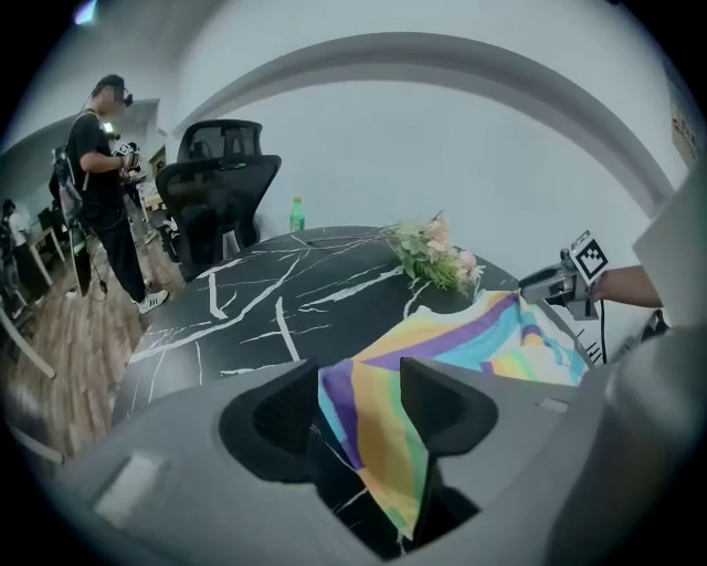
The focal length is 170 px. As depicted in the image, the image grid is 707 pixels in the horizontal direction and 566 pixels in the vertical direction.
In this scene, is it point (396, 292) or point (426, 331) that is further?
point (396, 292)

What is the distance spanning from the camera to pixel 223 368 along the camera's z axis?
0.383ft

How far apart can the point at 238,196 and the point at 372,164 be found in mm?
635

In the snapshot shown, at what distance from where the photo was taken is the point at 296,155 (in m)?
0.840

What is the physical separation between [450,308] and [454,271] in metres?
0.066

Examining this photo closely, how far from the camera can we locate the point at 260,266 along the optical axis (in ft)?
0.791

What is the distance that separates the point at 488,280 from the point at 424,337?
0.303m

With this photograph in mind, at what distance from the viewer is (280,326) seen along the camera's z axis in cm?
16.7

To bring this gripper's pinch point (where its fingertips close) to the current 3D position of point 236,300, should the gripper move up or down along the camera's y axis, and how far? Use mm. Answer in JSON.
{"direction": "up", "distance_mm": 27}

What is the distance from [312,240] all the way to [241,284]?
17.5 centimetres

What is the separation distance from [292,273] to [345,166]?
2.545 ft

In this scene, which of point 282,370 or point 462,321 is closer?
point 282,370

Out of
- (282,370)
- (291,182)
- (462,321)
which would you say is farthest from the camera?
(291,182)

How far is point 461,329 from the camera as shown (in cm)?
19.3

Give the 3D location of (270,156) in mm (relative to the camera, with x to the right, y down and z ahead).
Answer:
(-368, -526, 573)

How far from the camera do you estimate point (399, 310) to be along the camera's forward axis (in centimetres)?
21.9

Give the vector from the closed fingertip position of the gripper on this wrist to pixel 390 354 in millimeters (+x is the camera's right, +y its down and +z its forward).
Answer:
(26, 21, 45)

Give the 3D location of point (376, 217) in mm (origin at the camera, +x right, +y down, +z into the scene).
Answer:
(104, -321, 829)

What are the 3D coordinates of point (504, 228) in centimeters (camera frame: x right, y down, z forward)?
(64.1, -22.0, 56.5)

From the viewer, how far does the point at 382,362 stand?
0.148m

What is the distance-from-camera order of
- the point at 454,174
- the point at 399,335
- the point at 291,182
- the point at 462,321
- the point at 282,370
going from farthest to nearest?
the point at 291,182 → the point at 454,174 → the point at 462,321 → the point at 399,335 → the point at 282,370

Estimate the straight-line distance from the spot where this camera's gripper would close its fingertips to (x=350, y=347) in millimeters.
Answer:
57

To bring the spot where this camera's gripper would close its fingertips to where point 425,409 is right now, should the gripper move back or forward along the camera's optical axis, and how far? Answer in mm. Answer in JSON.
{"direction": "back", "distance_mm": 45}

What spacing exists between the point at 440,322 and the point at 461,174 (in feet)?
2.269

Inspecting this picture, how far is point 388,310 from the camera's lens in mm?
215

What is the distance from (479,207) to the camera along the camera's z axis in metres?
0.582

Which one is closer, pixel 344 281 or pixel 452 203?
pixel 344 281
